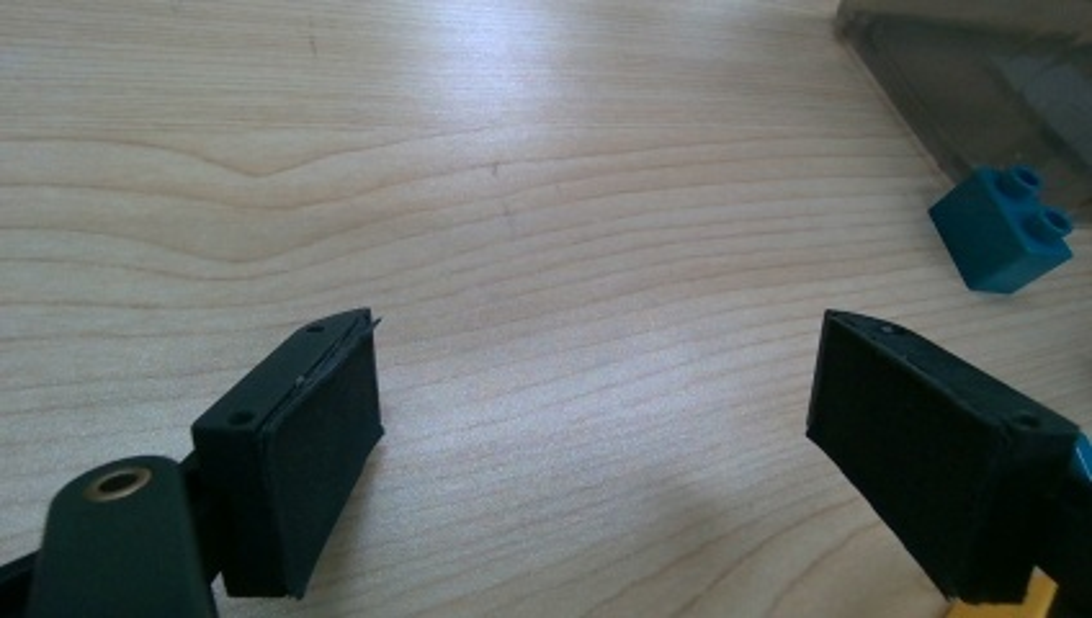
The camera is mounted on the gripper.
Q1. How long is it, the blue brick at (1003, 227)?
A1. 34 millimeters

